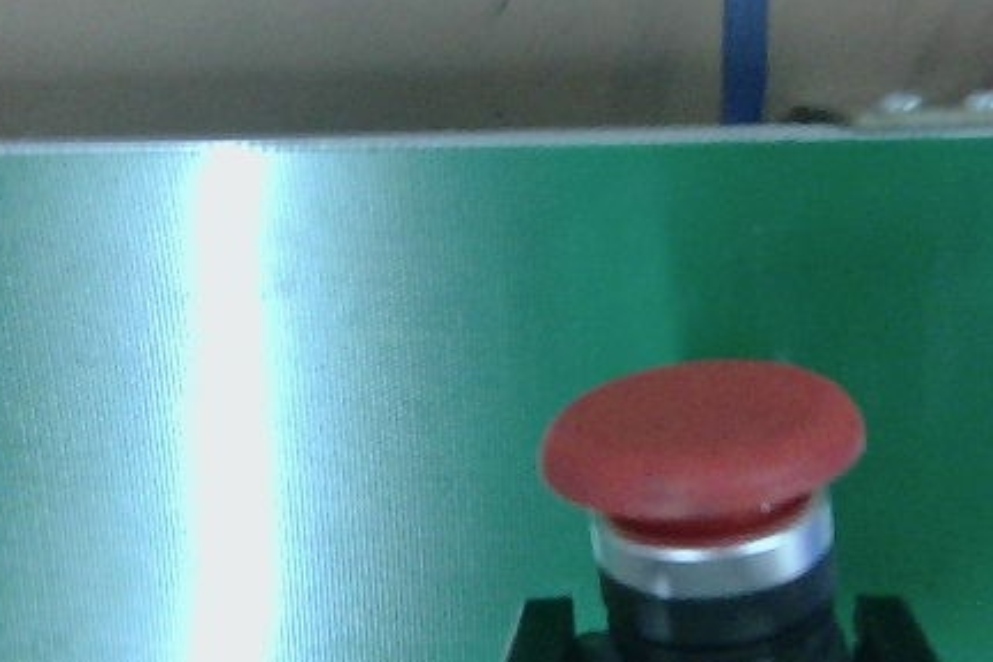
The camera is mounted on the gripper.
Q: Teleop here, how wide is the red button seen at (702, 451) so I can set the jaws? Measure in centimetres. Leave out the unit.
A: 4
